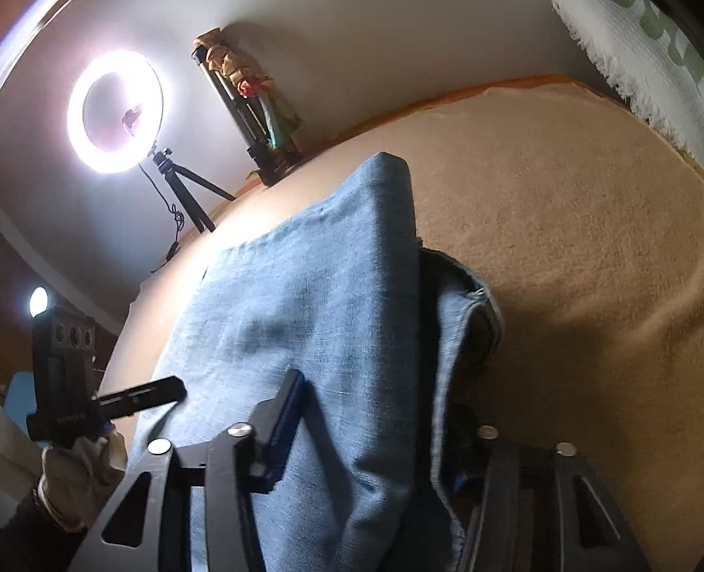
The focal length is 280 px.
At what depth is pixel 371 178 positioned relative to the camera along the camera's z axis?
0.12m

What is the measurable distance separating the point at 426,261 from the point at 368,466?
7.8 cm

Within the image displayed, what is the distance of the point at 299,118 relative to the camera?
1.378ft

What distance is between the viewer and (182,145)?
486 mm

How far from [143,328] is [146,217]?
0.44 m

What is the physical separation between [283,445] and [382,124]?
1.413 ft

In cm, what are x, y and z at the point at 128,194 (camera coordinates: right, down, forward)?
(-64.9, -27.5, 60.3)

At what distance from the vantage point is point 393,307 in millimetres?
93

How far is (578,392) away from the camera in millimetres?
82

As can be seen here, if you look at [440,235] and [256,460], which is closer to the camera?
[256,460]

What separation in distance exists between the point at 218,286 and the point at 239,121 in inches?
13.16

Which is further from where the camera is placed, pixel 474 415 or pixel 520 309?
pixel 520 309

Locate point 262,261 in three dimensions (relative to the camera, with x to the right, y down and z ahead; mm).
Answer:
(-58, -16, 178)

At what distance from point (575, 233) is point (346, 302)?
137 mm

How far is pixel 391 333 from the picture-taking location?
8.9cm

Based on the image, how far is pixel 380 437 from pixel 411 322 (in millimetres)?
38

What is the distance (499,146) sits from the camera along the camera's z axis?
20.8 centimetres

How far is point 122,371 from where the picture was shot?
0.38 metres

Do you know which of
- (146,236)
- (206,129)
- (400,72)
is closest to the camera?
(400,72)

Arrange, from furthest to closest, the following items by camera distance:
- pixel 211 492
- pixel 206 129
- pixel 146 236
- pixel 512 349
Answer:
pixel 146 236 > pixel 206 129 > pixel 512 349 > pixel 211 492

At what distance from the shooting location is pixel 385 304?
3.68 inches

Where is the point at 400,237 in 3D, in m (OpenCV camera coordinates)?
(0.019, -0.019, 0.106)

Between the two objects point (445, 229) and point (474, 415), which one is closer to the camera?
point (474, 415)
